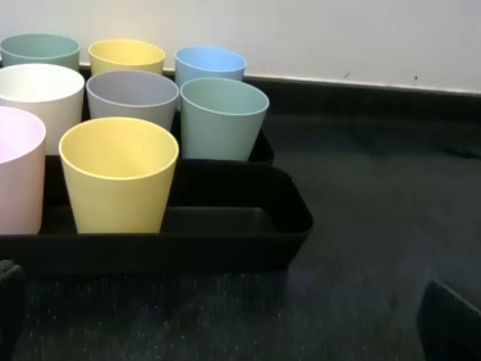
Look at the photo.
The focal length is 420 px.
Only counting the approach direction, the yellow cup at (x=117, y=149) is forward of the fingertip plane by 19.8 cm.
Only counting the approach direction, the black tray at (x=214, y=211) is forward of the fingertip plane by 23.0 cm.
Only counting the approach direction, the teal cup at (x=207, y=127) is forward of the fingertip plane by 24.5 cm.
